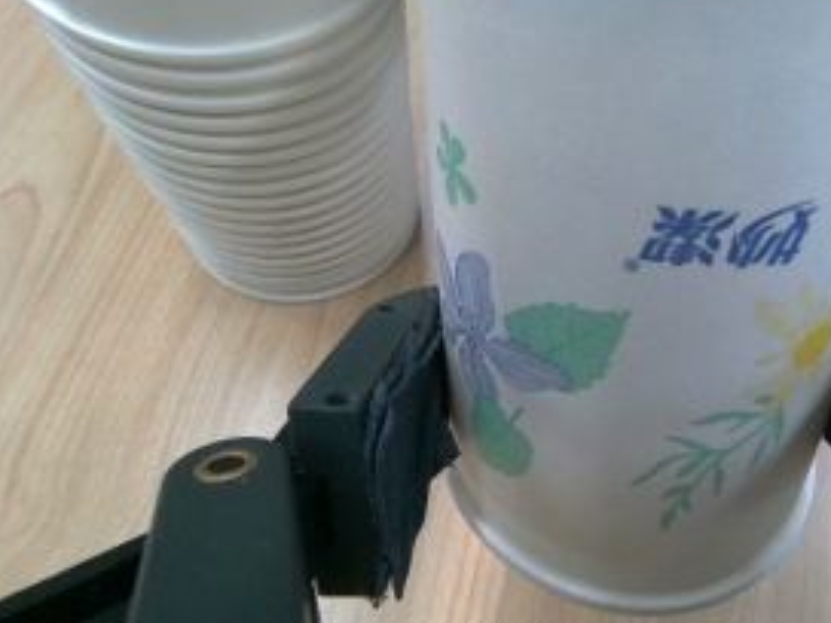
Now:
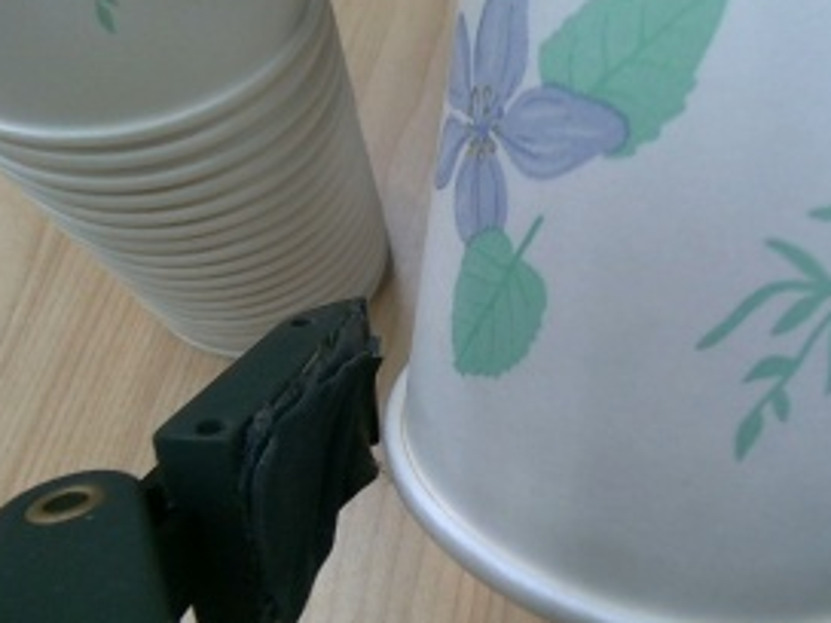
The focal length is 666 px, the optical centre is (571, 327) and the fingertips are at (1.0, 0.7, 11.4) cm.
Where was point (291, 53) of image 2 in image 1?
[360, 8]
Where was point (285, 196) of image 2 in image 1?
[335, 141]
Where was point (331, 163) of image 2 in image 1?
[381, 116]
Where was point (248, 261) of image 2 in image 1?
[292, 199]
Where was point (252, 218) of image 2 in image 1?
[300, 157]
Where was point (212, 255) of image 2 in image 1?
[256, 188]
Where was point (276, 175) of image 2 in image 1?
[329, 119]
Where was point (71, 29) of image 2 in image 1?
out of view
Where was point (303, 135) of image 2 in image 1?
[360, 86]
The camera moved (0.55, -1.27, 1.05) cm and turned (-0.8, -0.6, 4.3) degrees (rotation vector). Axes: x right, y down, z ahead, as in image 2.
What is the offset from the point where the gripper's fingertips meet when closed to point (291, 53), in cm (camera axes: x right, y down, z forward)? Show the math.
In image 1: (360, 8)
Lens distortion: small
Without the rotation = (360, 8) rotated by (0.8, 0.6, -4.3) degrees = (343, 14)
Shift in x = 343 − 291 = 52 px
Pixels from centre = 343 − 571 = -228 px
Depth = (focal length × move right − pixels from centre × move ahead) ÷ shift = (666 × 0.55 − (-228) × 1.05) ÷ 52 = (366.3 − (-239.4)) ÷ 52 = 605.7 ÷ 52 = 11.6 cm
Right of the camera = (x − centre x) × depth ÷ focal length = (291 − 571) × 11.6 ÷ 666 = -4.9 cm
Down from the camera = (y − centre y) × depth ÷ focal length = (53 − 327) × 11.6 ÷ 666 = -4.8 cm
Offset = (right, down, depth) − fingertips = (-4.9, -4.8, 11.6) − (1.0, 0.7, 11.4) = (-5.9, -5.5, 0.2) cm
Would the fingertips close on that exact spot? no
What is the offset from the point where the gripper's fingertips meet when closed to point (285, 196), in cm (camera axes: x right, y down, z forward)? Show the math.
In image 1: (335, 141)
Lens distortion: small
Without the rotation = (335, 141) rotated by (0.8, 0.6, -4.3) degrees = (328, 150)
Shift in y = 150 − 196 = -46 px
Pixels from centre = 150 − 327 = -177 px
Depth = (focal length × move down − pixels from centre × move ahead) ÷ shift = (666 × (-1.27) − (-177) × 1.05) ÷ (-46) = (-845.82 − (-185.85)) ÷ (-46) = -659.97 ÷ (-46) = 14.3 cm
Right of the camera = (x − centre x) × depth ÷ focal length = (285 − 571) × 14.3 ÷ 666 = -6.1 cm
Down from the camera = (y − centre y) × depth ÷ focal length = (196 − 327) × 14.3 ÷ 666 = -2.8 cm
Offset = (right, down, depth) − fingertips = (-6.1, -2.8, 14.3) − (1.0, 0.7, 11.4) = (-7.1, -3.5, 2.9) cm
Would the fingertips close on that exact spot? no
